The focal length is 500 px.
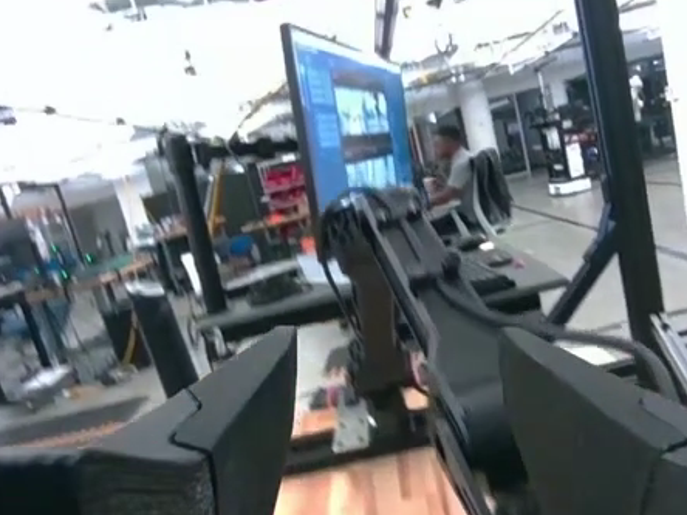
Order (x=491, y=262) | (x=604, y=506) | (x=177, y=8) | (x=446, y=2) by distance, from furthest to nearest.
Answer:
(x=446, y=2), (x=177, y=8), (x=491, y=262), (x=604, y=506)

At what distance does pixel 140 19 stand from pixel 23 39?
84.7 centimetres

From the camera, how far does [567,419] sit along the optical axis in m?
0.08

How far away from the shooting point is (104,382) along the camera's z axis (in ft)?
12.99

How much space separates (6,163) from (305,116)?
16.490ft

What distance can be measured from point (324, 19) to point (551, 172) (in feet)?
9.28

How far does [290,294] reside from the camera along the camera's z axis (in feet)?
3.64

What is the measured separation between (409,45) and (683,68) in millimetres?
2450

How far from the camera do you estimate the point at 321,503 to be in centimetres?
60.7

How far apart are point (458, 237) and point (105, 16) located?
3.58 metres

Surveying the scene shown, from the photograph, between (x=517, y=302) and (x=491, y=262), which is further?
(x=491, y=262)

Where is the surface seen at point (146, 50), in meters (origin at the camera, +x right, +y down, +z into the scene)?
(-1.738, -1.827, 4.436)

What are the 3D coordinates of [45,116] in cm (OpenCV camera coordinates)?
(-272.9, -129.0, 462.0)

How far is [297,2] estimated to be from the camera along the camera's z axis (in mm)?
4368

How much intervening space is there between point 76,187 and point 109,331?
1.59 m

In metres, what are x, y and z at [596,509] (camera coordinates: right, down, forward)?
(0.037, 0.036, 0.071)

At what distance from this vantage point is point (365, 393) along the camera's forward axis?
0.67 meters

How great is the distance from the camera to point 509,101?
5249mm

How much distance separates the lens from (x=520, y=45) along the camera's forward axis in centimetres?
514.2

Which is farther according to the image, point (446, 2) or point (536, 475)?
point (446, 2)

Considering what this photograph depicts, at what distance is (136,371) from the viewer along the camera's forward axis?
4005 mm

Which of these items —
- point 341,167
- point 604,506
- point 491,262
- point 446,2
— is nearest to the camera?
point 604,506

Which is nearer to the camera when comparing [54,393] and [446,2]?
[54,393]
